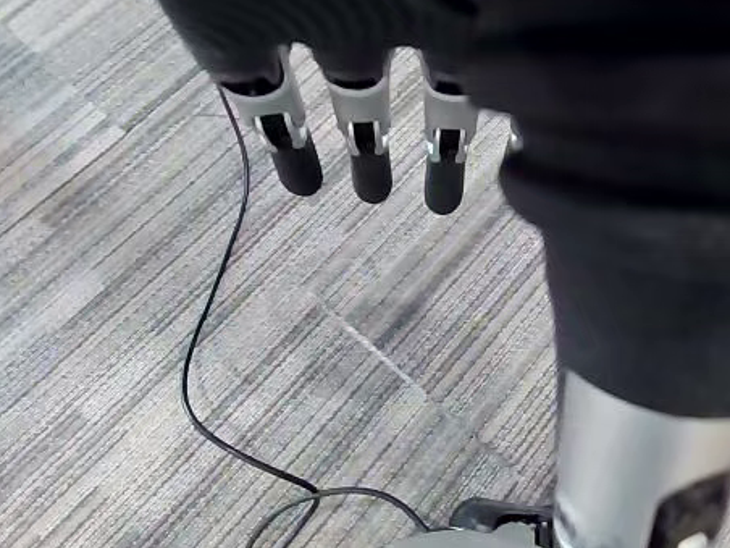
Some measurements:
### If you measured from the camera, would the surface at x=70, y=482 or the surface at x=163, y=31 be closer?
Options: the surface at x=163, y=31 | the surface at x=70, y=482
the surface at x=70, y=482

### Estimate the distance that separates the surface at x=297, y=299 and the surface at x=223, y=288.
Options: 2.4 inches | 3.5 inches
3.5 inches

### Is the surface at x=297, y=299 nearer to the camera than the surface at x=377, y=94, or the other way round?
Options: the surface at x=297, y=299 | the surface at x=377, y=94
the surface at x=377, y=94

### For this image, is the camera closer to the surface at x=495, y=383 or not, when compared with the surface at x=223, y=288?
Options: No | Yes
Yes

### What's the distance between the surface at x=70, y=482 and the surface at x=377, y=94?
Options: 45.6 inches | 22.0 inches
22.0 inches

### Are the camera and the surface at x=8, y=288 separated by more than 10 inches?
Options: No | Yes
Yes

